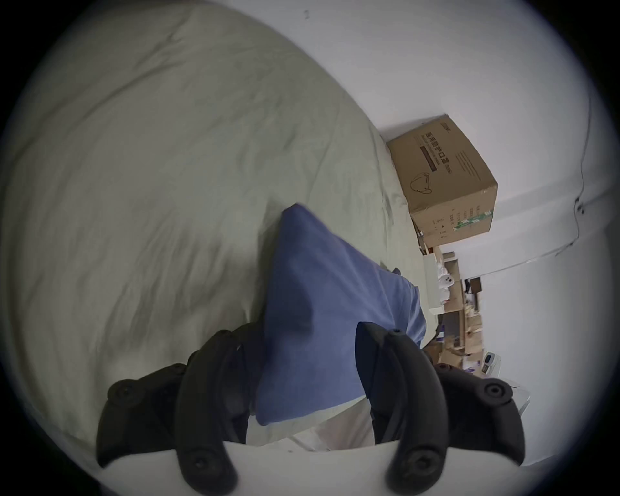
[request] Determine whether the spot at pixel <454, 268> or the spot at pixel <415, 218> is closer to the camera. Answer in JSON.
[reply] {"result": "spot at pixel <415, 218>"}
[request] I'm checking: the spot at pixel <355, 138> further than 1000 millimetres from the camera? Answer in JSON.
[reply] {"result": false}
[request] The spot at pixel <442, 125> and the spot at pixel <334, 146>: which of them is farther from the lens? Answer in JSON.
[reply] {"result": "spot at pixel <442, 125>"}
[request] How distant is the spot at pixel <180, 356> from the spot at pixel <454, 268>, in millimeters? A rough figure will do. Answer in JSON.
[reply] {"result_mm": 2062}
[request] So how far away from us is the spot at pixel <180, 356> in this picture, in millimeters? A rough figure will do. Answer in JSON.
[reply] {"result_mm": 76}
[request] For this image, determine the depth of the spot at pixel <413, 210>. Measure in millimeters. A rough figure will do. Answer in JSON.
[reply] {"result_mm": 804}
